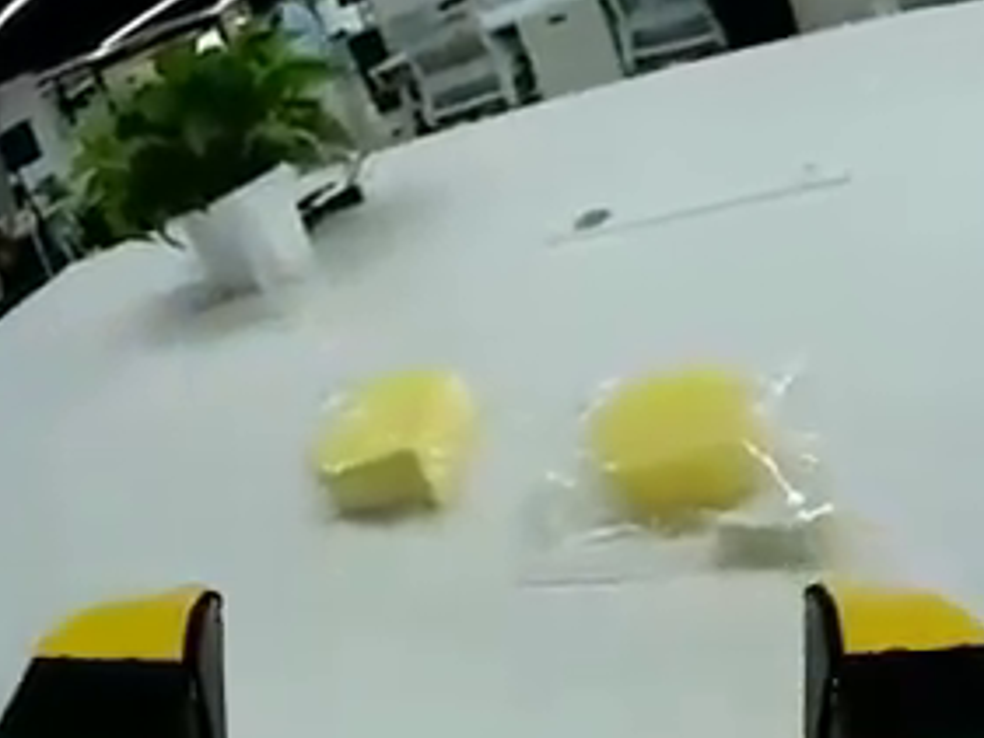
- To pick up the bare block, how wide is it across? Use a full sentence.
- The true width of the bare block is 0.095 metres.
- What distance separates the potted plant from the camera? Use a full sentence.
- Looking through the camera, the potted plant is about 0.833 metres away.
